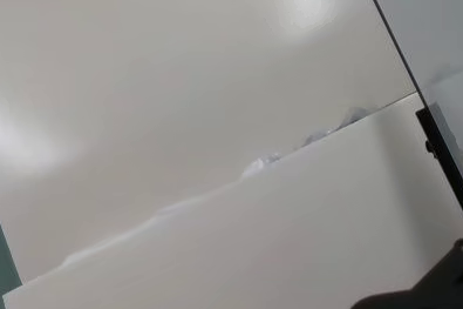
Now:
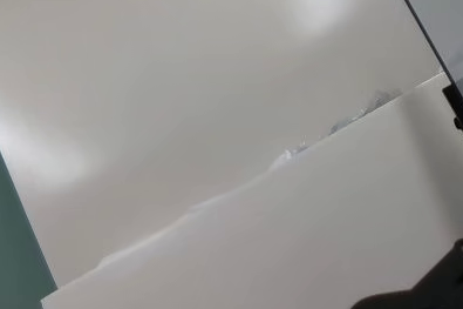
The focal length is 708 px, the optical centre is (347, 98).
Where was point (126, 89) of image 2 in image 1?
[102, 86]
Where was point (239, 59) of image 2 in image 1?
[219, 63]
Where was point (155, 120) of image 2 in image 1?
[130, 119]
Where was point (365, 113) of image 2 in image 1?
[339, 127]
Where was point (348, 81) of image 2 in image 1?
[326, 93]
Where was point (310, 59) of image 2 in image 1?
[289, 68]
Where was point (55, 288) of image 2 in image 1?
[19, 283]
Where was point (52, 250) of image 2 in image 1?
[17, 244]
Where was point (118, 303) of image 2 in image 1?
[81, 303]
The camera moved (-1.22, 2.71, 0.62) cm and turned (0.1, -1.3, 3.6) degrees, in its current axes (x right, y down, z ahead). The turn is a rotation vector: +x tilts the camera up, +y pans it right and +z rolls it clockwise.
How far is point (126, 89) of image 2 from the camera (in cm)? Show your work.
Match in image 1: (102, 86)
Lens distortion: small
With the camera's turn undone = (102, 86) rotated by (-0.1, 1.3, -3.6) degrees = (120, 102)
Shift in y = 102 - 89 = 13 px
Pixels from centre = 102 - 98 = 4 px
Depth = (focal length * move down - pixels from centre * move ahead) / shift = (708 * 2.71 - 4 * 0.62) / 13 = (1918.68 - 2.48) / 13 = 1916.2 / 13 = 147.4 cm
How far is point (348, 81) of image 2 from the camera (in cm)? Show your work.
Match in image 1: (326, 93)
Lens distortion: small
With the camera's turn undone = (326, 93) rotated by (-0.1, 1.3, -3.6) degrees = (342, 95)
Shift in y = 95 - 81 = 14 px
Pixels from centre = 95 - 98 = -3 px
Depth = (focal length * move down - pixels from centre * move ahead) / shift = (708 * 2.71 - (-3) * 0.62) / 14 = (1918.68 - (-1.86)) / 14 = 1920.54 / 14 = 137.2 cm
